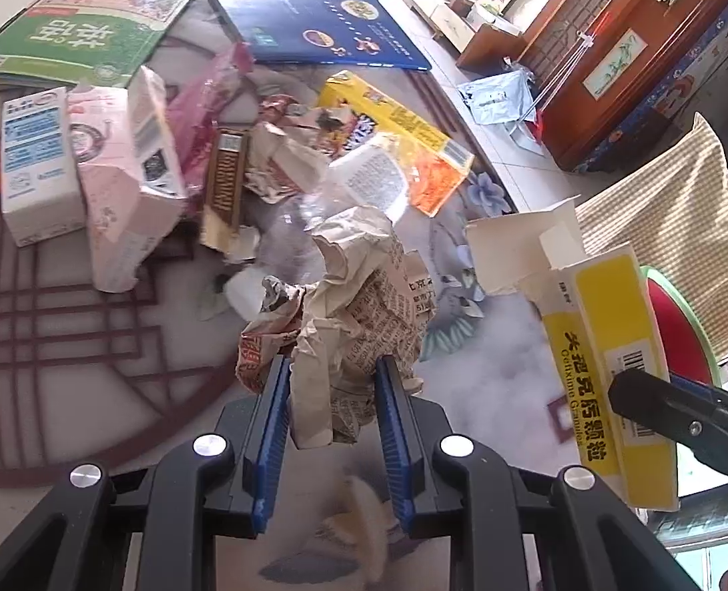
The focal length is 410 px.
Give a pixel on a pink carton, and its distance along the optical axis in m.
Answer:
(127, 193), 0.170 m

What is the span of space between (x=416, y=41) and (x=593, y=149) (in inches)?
50.77

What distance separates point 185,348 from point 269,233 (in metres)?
0.08

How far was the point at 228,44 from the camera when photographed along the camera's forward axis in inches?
13.76

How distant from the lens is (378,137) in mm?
280

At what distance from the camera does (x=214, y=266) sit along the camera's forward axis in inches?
9.60

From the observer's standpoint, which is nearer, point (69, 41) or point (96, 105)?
point (96, 105)

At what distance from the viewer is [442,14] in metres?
2.24

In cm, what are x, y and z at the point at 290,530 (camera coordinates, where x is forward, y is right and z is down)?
(19.4, -3.7, 12.8)

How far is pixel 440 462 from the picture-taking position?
77mm

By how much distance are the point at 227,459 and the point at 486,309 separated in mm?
282

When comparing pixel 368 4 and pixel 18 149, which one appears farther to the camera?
pixel 368 4

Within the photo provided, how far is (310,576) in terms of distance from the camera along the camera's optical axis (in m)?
0.19

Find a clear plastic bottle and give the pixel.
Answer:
[354, 179]

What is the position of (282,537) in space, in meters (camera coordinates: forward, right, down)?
(0.191, -0.041, 0.132)

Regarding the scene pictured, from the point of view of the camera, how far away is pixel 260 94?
13.05 inches

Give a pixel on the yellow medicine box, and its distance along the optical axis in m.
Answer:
(610, 359), 0.138 m

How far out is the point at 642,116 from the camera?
185.2 cm

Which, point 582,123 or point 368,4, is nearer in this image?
point 368,4

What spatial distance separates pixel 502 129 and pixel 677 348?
193.6cm
